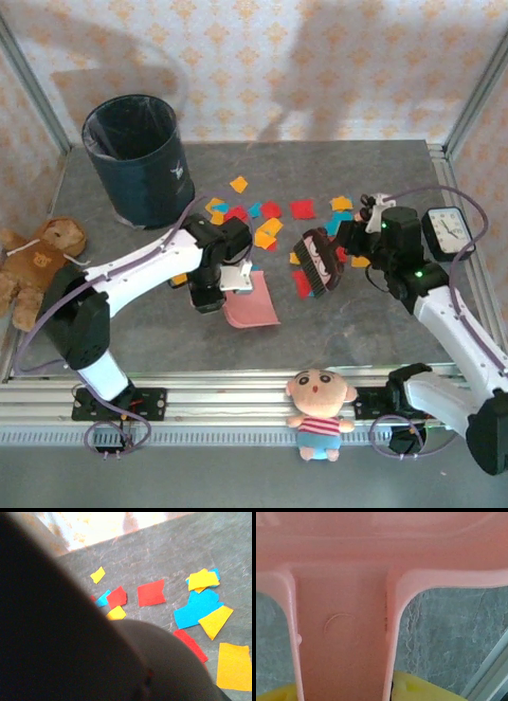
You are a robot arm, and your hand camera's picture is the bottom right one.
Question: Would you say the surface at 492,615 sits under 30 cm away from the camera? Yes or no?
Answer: yes

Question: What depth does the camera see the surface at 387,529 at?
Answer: ~9.0 cm

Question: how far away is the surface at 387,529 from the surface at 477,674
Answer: ~18.3 cm

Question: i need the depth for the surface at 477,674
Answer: ~24.4 cm

